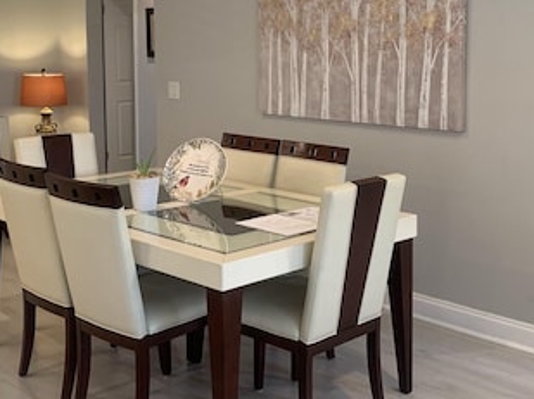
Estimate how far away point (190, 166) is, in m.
3.605
